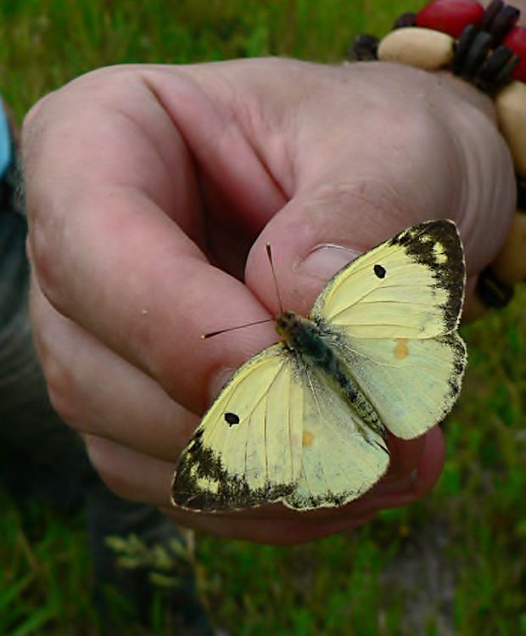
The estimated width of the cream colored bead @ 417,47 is 0.3 inches.
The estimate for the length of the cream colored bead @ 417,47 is 0.5 inches.
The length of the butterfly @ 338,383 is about 1.8 inches.
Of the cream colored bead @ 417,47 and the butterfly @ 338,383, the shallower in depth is the butterfly.
